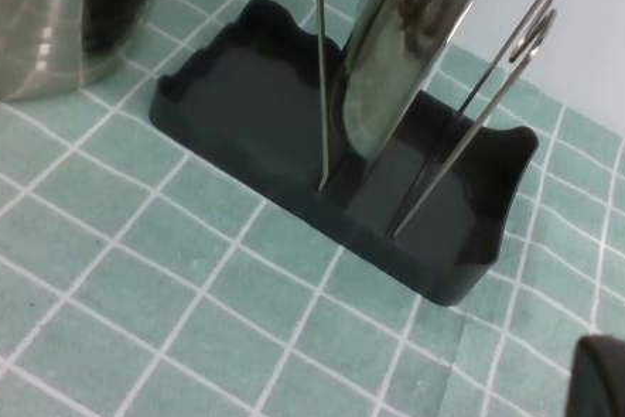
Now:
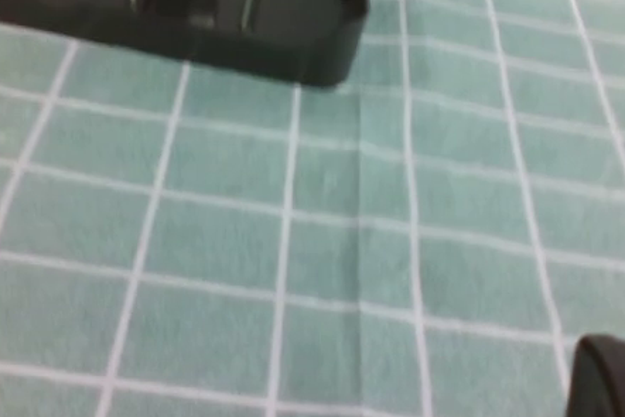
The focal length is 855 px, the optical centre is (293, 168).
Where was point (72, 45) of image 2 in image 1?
[262, 203]
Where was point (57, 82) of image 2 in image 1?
[243, 230]
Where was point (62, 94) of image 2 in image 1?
[244, 241]
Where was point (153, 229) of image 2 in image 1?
[278, 379]
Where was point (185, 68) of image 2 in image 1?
[339, 251]
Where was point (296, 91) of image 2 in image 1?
[417, 299]
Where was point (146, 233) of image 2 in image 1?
[272, 380]
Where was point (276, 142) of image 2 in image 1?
[389, 337]
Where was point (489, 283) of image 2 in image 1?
out of view
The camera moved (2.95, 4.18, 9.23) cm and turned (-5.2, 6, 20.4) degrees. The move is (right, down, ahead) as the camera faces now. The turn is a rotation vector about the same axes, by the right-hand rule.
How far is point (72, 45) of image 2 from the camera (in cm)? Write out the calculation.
Same point in image 1: (262, 203)
Lens distortion: small
Without the rotation = (262, 203) rotated by (5.2, -6, -20.4) degrees = (174, 151)
Parallax in y = 151 - 45 = 106 px
Pixels from centre = 151 - 168 = -17 px
Depth = (focal length * move down - pixels from centre * move ahead) / parallax = (855 * 4.18 - (-17) * 9.23) / 106 = (3573.9 - (-156.91)) / 106 = 3730.81 / 106 = 35.2 cm
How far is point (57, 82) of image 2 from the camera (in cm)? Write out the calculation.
Same point in image 1: (243, 230)
Lens distortion: small
Without the rotation = (243, 230) rotated by (5.2, -6, -20.4) degrees = (166, 184)
Parallax in x = 166 - 57 = 109 px
Pixels from centre = 166 - 293 = -127 px
Depth = (focal length * move right - pixels from centre * move ahead) / parallax = (855 * 2.95 - (-127) * 9.23) / 109 = (2522.25 - (-1172.21)) / 109 = 3694.46 / 109 = 33.9 cm
